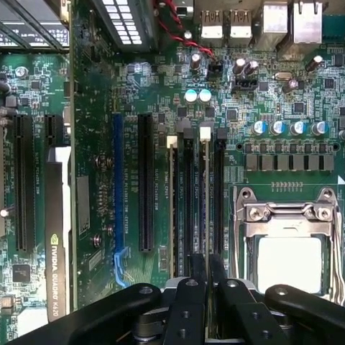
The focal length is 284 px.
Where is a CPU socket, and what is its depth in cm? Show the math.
Position in the image: (289, 245)
Opposite edges: (234, 246), (342, 246)
Size in pixels = 342 - 234 = 108 px
Physical size ≈ 7.4 cm
Distance from the camera = focal length * physical size / size in pixels = 284 * 7.4 / 108 = 19.5 cm
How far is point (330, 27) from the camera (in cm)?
18.2
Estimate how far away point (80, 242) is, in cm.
12.7
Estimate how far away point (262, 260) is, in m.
0.188
